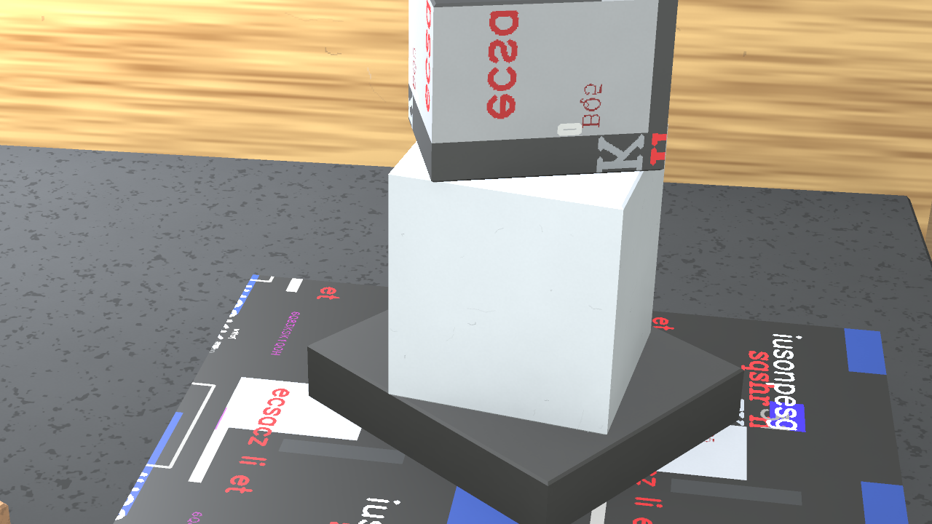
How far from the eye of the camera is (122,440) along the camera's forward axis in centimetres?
58.0

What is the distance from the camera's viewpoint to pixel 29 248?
707mm

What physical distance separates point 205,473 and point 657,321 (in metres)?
0.183

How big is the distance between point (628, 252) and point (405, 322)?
7.2 centimetres

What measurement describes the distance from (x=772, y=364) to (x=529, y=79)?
171 millimetres

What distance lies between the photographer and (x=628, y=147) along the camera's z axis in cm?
48.3

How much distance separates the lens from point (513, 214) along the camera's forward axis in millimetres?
478

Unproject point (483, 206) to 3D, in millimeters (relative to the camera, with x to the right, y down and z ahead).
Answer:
(5, -16, 480)

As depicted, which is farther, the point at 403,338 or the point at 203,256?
the point at 203,256

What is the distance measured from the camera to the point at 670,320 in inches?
23.97

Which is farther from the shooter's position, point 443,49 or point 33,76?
point 33,76

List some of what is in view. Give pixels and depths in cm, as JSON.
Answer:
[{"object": "box", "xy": [520, 290], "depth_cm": 48.8}]

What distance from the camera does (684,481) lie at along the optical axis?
0.519m

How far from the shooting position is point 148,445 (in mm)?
578

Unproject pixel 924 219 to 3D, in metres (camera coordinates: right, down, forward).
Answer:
(0.216, -0.020, 0.779)

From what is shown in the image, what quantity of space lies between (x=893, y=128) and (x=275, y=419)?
0.355 metres

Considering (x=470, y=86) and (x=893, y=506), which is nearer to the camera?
(x=470, y=86)

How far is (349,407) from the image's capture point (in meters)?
0.541
